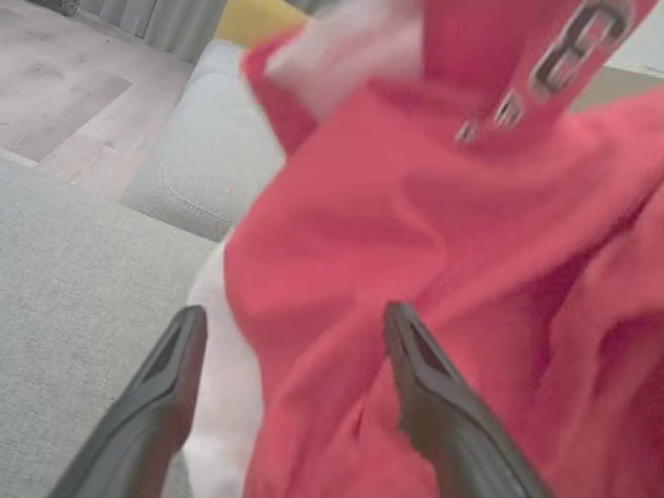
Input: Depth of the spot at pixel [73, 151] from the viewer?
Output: 125.2 cm.
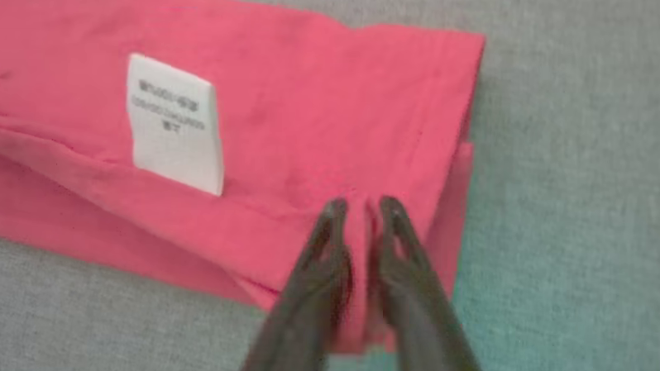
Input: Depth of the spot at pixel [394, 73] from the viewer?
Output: 14.3 cm.
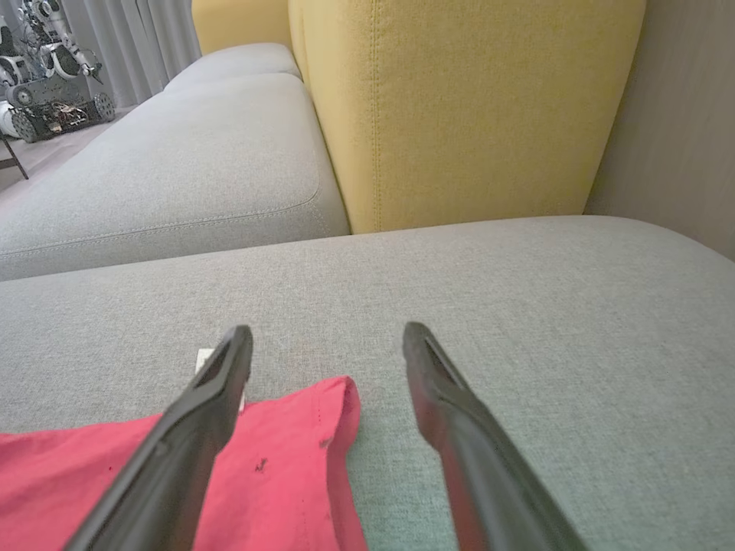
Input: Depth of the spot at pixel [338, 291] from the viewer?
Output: 28.0 cm.
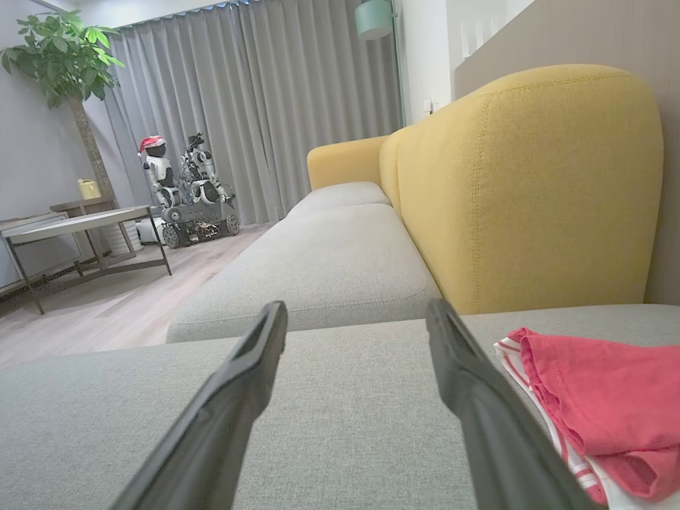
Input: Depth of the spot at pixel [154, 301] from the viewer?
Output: 189.0 cm.
